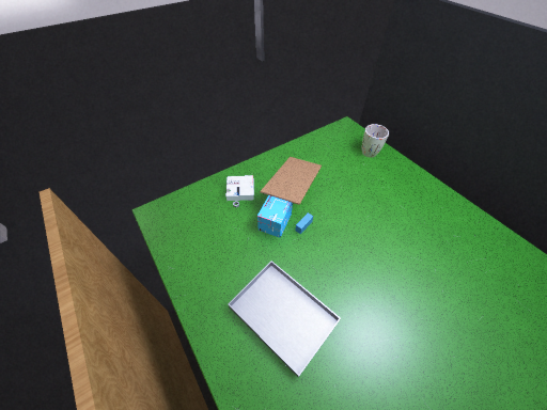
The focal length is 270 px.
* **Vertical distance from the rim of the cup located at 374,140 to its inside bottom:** 3 inches
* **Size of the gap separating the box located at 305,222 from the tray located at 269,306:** 4 inches
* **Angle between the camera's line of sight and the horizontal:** 52 deg
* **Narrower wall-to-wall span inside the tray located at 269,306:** 5 inches
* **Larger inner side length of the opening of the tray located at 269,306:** 7 inches
